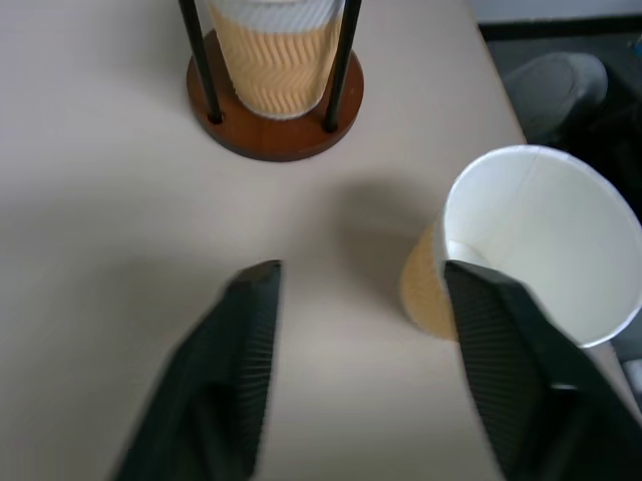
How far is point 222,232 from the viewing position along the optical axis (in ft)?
0.71

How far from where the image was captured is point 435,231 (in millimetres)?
154

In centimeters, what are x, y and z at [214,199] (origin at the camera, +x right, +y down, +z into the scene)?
(-6.1, -2.4, 22.3)

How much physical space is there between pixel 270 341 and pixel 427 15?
273 mm

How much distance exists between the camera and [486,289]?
0.08 m

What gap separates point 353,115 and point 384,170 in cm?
3.8

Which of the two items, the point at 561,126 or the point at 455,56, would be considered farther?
the point at 561,126

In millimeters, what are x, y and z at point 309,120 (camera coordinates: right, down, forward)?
(-7, -71, 229)

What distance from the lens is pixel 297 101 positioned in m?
0.21

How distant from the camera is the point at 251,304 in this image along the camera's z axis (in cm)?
7.7

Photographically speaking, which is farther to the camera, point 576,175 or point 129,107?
point 129,107

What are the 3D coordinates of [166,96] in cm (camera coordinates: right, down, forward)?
(-9.4, -8.9, 23.7)

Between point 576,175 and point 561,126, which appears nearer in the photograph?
point 576,175

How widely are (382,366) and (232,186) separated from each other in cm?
12.8

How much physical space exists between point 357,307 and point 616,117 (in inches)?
12.30

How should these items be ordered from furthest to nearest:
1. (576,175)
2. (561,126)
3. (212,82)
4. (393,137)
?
(561,126) > (393,137) > (212,82) > (576,175)

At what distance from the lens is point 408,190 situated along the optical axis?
0.23m

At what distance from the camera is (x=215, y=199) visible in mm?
223

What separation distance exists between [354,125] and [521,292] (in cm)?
18.8

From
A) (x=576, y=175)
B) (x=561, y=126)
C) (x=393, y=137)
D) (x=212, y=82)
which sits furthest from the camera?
(x=561, y=126)

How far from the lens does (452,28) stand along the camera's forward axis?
273 mm

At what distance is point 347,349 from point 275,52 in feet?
0.47

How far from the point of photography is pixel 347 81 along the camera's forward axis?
9.52 inches
